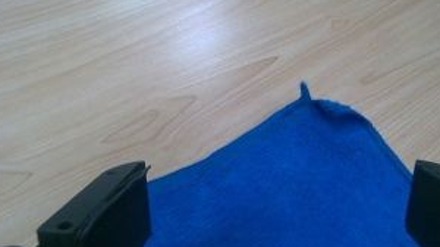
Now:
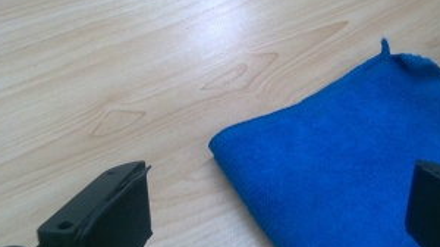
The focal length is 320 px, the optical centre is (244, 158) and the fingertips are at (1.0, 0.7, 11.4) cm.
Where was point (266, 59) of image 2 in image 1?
[182, 103]
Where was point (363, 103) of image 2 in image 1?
[279, 155]
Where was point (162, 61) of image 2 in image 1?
[62, 109]
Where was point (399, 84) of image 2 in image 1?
[320, 132]
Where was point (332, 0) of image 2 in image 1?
[264, 33]
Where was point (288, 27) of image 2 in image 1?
[212, 64]
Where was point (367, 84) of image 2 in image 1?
[286, 132]
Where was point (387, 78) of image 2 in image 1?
[308, 126]
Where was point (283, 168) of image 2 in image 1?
[171, 244]
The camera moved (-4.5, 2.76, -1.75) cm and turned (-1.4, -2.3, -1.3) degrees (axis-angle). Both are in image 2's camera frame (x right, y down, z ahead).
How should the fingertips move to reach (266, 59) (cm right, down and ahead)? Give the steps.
Match in image 1: (182, 103)
Lens distortion: small
Without the rotation = (182, 103) rotated by (1.4, 2.3, 1.3) degrees = (196, 94)
Disparity in x = 196 - 266 = -70 px
Pixels from centre = 196 - 244 = -48 px
Depth = (focal length * move right - pixels from centre * move ahead) / disparity = (320 * (-4.5) - (-48) * (-1.75)) / (-70) = (-1440 - 84) / (-70) = -1524 / (-70) = 21.8 cm
Right of the camera = (x - centre x) * depth / focal length = (266 - 244) * 21.8 / 320 = 1.5 cm
Down from the camera = (y - centre y) * depth / focal length = (59 - 158) * 21.8 / 320 = -6.7 cm
Offset = (right, down, depth) - fingertips = (1.5, -6.7, 21.8) - (1.0, 0.7, 11.4) = (0.5, -7.4, 10.4) cm
Would closing now pinch that exact spot? no
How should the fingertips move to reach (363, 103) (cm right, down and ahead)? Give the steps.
Match in image 1: (279, 155)
Lens distortion: small
Without the rotation = (279, 155) rotated by (1.4, 2.3, 1.3) degrees = (292, 148)
Disparity in x = 292 - 363 = -71 px
Pixels from centre = 292 - 244 = 48 px
Depth = (focal length * move right - pixels from centre * move ahead) / disparity = (320 * (-4.5) - 48 * (-1.75)) / (-71) = (-1440 - (-84)) / (-71) = -1356 / (-71) = 19.1 cm
Right of the camera = (x - centre x) * depth / focal length = (363 - 244) * 19.1 / 320 = 7.1 cm
Down from the camera = (y - centre y) * depth / focal length = (103 - 158) * 19.1 / 320 = -3.3 cm
Offset = (right, down, depth) - fingertips = (7.1, -3.3, 19.1) - (1.0, 0.7, 11.4) = (6.1, -4.0, 7.7) cm
Would closing now pinch that exact spot? no
